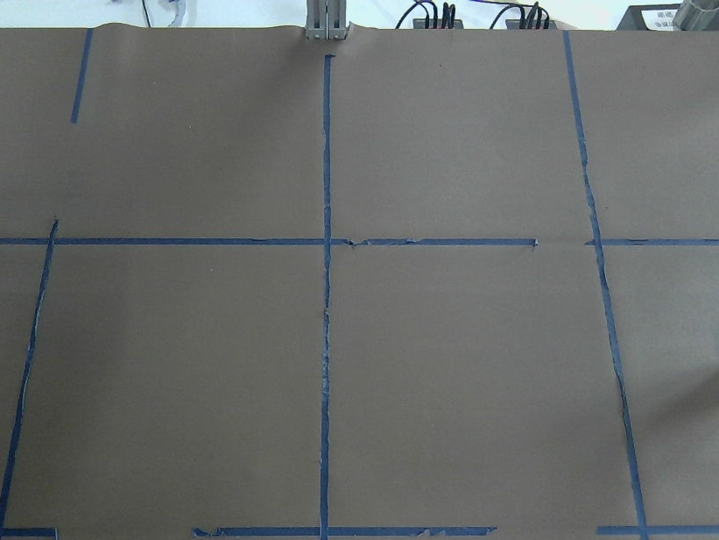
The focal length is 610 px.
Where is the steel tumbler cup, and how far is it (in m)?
(688, 17), 1.079 m
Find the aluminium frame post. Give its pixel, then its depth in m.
(326, 19), 0.992 m
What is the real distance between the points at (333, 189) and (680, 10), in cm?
72.5
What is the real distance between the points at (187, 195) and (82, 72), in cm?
29.5
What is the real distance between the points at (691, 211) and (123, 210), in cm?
85.9
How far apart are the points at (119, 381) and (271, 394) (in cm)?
20.6
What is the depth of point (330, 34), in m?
1.01
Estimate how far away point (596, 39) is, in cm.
103.2
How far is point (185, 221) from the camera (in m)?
0.91
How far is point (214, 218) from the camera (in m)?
0.91
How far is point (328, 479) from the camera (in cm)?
77.8
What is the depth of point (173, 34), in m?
1.03
